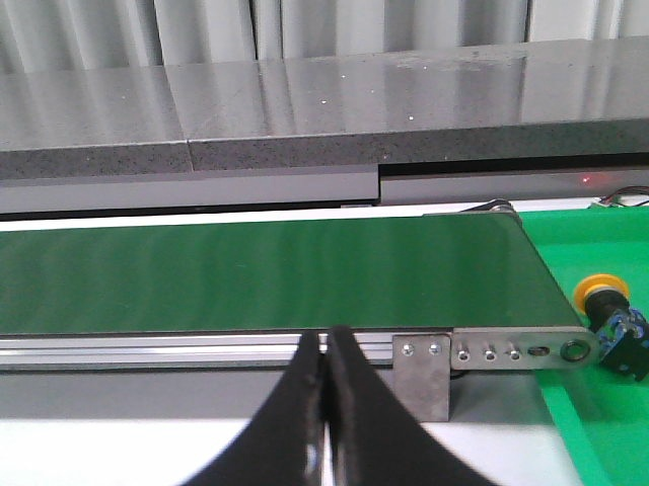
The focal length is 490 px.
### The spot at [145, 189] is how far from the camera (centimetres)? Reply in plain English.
Along the camera's viewing axis, the spot at [145, 189] is 61.8 cm out.

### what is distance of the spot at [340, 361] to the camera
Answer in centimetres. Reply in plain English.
The distance between the lens and the spot at [340, 361] is 9.5 cm.

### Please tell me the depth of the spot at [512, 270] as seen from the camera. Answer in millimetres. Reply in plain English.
Measured from the camera, the spot at [512, 270] is 334 mm away.

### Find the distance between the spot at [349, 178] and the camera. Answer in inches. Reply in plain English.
The camera is separated from the spot at [349, 178] by 23.3 in.

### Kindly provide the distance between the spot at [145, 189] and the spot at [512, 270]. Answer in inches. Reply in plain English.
The distance separating the spot at [145, 189] and the spot at [512, 270] is roughly 18.0 in.

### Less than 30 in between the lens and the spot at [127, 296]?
Yes

